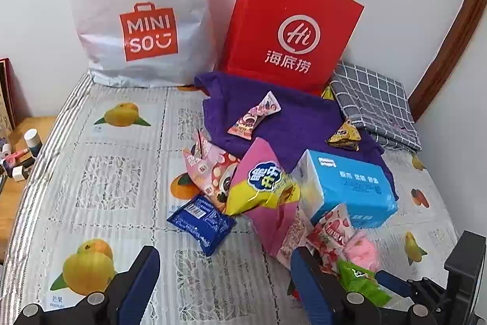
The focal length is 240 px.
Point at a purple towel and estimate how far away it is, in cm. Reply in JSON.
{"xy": [308, 120], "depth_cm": 45.9}
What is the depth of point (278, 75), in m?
0.446
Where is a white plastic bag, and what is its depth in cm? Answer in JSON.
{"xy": [127, 34], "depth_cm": 31.3}
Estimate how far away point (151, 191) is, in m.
0.279
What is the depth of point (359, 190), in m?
0.286
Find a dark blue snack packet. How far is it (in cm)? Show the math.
Position in the image: (197, 217)
Endpoints: (184, 205), (222, 239)
Apparent size = √((222 - 184)² + (239 - 205)²) = 51 px
Real size ≈ 5.7 cm
Distance = focal length · real size / apparent size = 240 · 5.7 / 51 = 26.8 cm
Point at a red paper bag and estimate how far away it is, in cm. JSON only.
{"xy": [291, 26], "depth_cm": 35.6}
